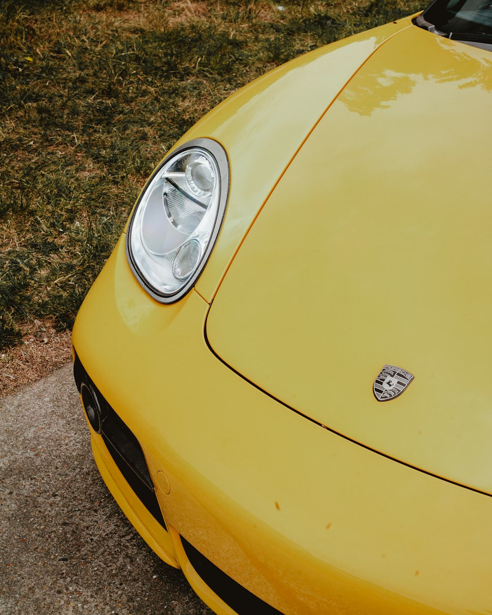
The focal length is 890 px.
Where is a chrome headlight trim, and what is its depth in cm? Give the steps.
Pixel: (214, 231)
Edge pixels: (152, 297), (216, 140)
Apparent size = sqrt((216 - 152)^2 + (297 - 140)^2) = 170 px
Actual size: about 35.3 cm
Distance from the camera = focal length * actual size / apparent size = 890 * 35.3 / 170 = 184.8 cm
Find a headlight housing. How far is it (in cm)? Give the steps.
Pixel: (179, 219)
Edge pixels: (152, 295), (207, 139)
Apparent size = sqrt((207 - 152)^2 + (295 - 139)^2) = 165 px
Actual size: about 35.2 cm
Distance from the camera = focal length * actual size / apparent size = 890 * 35.2 / 165 = 189.9 cm
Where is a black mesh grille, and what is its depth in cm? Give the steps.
Pixel: (123, 448)
Edge pixels: (76, 354), (165, 528)
Apparent size = sqrt((165 - 76)^2 + (528 - 354)^2) = 195 px
Actual size: about 39.2 cm
Distance from the camera = focal length * actual size / apparent size = 890 * 39.2 / 195 = 178.9 cm
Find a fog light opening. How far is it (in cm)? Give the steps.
Pixel: (91, 406)
Edge pixels: (84, 383), (99, 433)
Apparent size = sqrt((99 - 84)^2 + (433 - 383)^2) = 52 px
Actual size: about 10.9 cm
Distance from the camera = focal length * actual size / apparent size = 890 * 10.9 / 52 = 186.6 cm
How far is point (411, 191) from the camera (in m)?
1.802
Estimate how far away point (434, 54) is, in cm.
213.1
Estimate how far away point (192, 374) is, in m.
1.645
